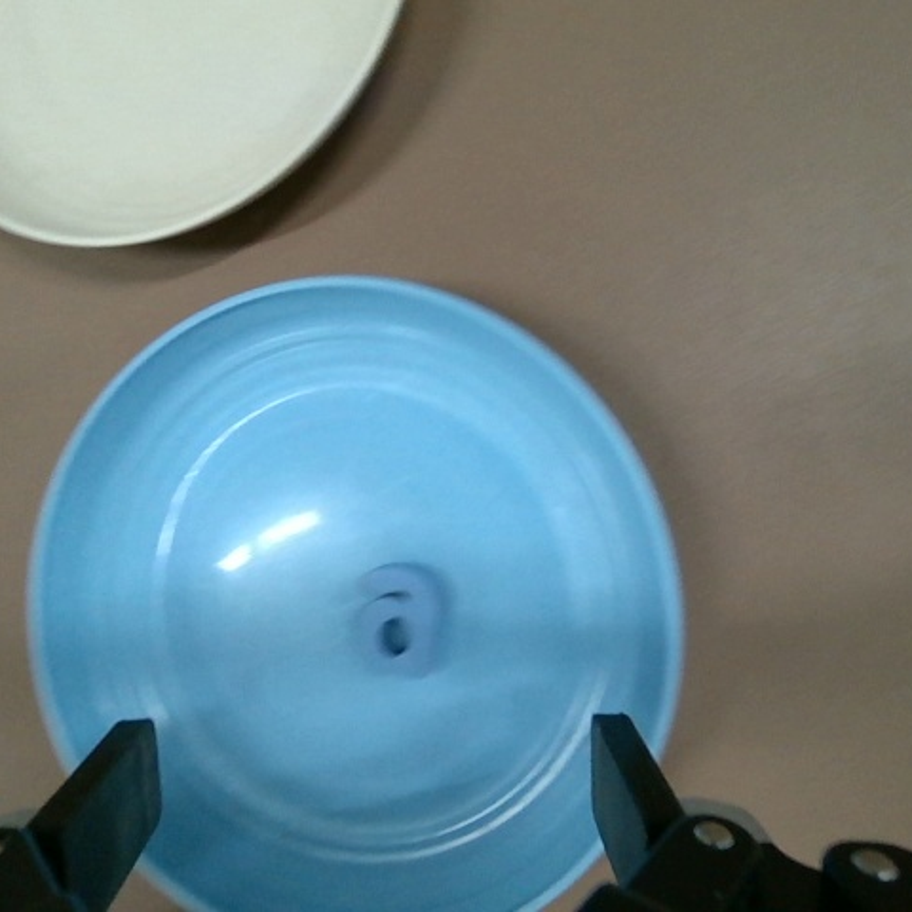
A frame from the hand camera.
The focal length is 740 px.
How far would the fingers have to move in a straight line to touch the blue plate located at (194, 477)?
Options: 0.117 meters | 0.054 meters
0.117 meters
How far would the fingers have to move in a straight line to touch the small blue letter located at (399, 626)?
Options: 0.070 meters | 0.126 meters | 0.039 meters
0.070 meters
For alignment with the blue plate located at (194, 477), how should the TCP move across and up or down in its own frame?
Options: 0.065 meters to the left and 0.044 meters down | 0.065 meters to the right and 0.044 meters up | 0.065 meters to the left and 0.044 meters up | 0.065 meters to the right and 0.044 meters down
0.065 meters to the left and 0.044 meters up
